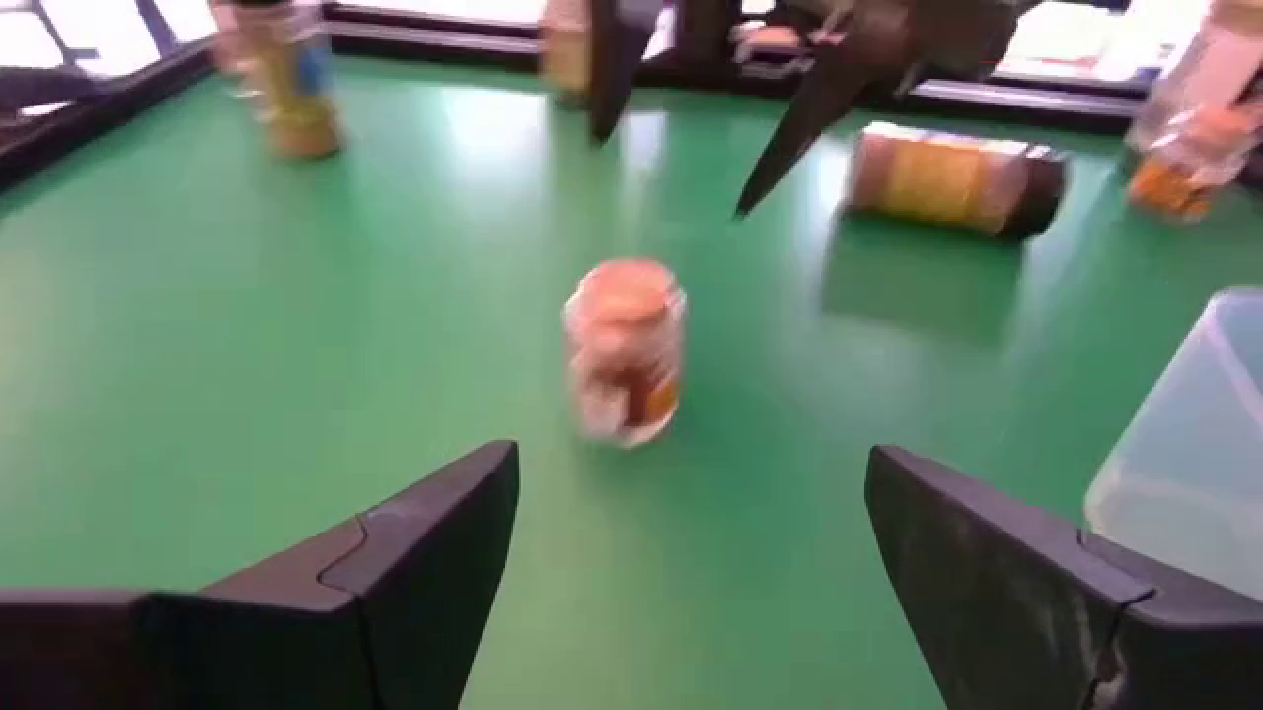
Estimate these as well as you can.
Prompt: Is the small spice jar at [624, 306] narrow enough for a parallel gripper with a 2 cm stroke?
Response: no

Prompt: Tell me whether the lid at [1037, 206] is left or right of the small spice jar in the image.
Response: right

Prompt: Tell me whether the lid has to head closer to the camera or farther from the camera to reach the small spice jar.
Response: closer

